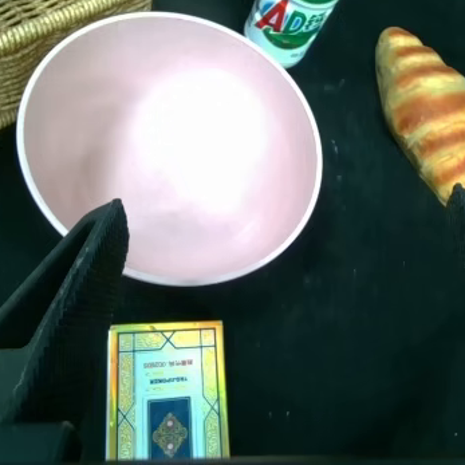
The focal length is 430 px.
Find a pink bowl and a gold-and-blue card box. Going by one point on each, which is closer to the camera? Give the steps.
Pink bowl: at (169, 125), depth ≈ 27.4 cm
Gold-and-blue card box: at (166, 357), depth ≈ 22.7 cm
Comparison: 22.7 < 27.4
Closer: gold-and-blue card box
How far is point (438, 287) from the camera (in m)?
0.312
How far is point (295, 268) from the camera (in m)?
0.283
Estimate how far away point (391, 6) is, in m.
0.404
